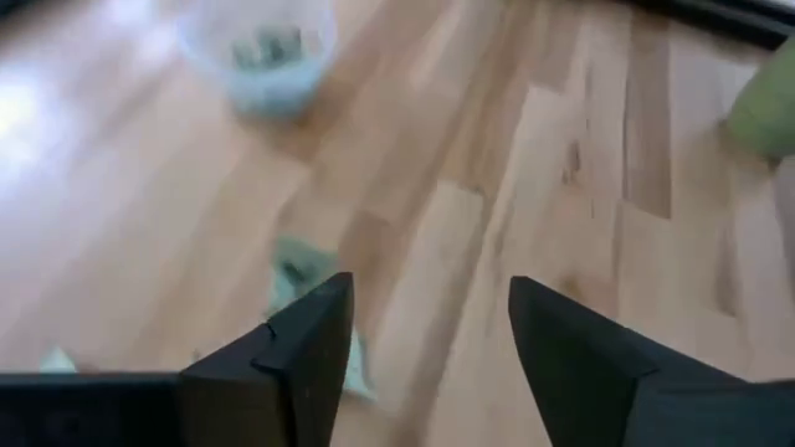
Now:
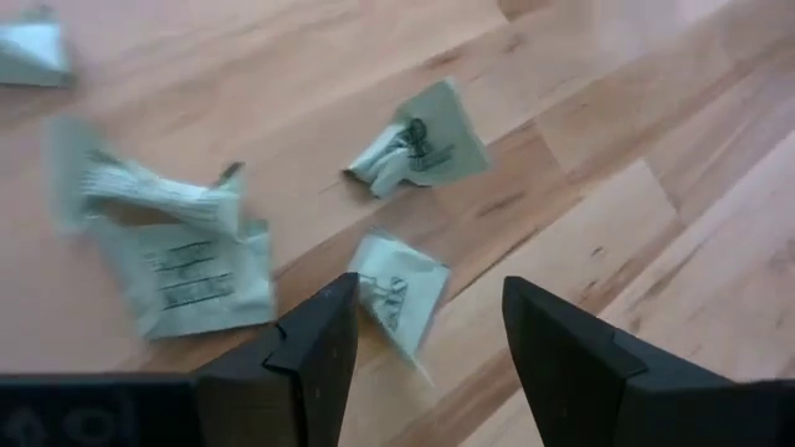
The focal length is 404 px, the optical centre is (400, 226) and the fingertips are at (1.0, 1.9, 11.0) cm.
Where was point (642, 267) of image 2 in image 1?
[481, 240]
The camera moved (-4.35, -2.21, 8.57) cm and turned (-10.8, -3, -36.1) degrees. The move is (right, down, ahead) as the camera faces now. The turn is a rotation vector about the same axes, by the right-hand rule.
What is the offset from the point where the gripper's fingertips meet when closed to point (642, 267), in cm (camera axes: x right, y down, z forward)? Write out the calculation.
Match in image 1: (481, 240)
Lens distortion: small
With the camera's turn undone = (481, 240) rotated by (10.8, 3, 36.1) degrees = (501, 221)
Disparity in x = 501 - 642 = -141 px
Pixels from centre = 501 - 400 = 101 px
Depth = (focal length * move right - pixels from centre * move ahead) / disparity = (404 * (-4.35) - 101 * 8.57) / (-141) = (-1757.4 - 865.57) / (-141) = -2622.97 / (-141) = 18.6 cm
Right of the camera = (x - centre x) * depth / focal length = (642 - 400) * 18.6 / 404 = 11.1 cm
Down from the camera = (y - centre y) * depth / focal length = (267 - 226) * 18.6 / 404 = 1.9 cm
Offset = (right, down, depth) - fingertips = (11.1, 1.9, 18.6) - (1.0, 1.9, 11.0) = (10.1, 0.0, 7.6) cm
If I closed now, would that point be between the fingertips? no
